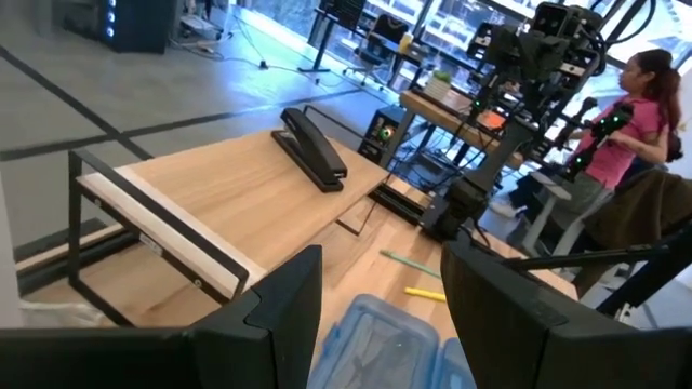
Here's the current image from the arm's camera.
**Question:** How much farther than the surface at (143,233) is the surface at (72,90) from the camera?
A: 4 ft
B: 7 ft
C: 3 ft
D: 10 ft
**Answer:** B

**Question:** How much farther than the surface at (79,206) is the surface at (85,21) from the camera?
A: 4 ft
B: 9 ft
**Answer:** B

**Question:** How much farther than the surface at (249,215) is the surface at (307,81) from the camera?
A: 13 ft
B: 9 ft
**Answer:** A

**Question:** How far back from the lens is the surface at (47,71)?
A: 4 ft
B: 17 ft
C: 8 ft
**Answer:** C

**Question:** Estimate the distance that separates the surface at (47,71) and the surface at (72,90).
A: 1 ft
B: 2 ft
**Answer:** A

